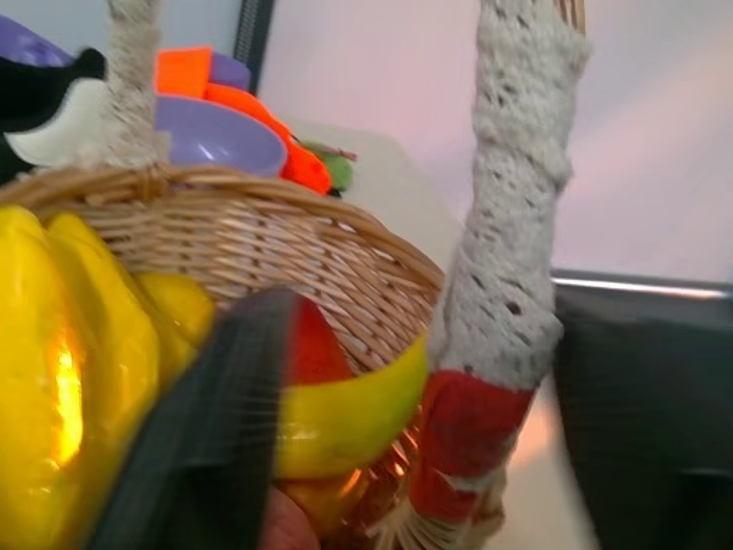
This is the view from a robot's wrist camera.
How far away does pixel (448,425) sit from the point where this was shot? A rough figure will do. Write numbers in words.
ten centimetres
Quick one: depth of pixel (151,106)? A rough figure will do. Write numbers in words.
twenty-three centimetres
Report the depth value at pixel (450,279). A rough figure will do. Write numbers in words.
ten centimetres
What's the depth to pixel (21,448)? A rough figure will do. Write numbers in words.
thirteen centimetres
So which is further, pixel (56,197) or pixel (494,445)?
pixel (56,197)
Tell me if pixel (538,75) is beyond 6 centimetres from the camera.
yes
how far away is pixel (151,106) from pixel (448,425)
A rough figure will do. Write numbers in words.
twenty centimetres
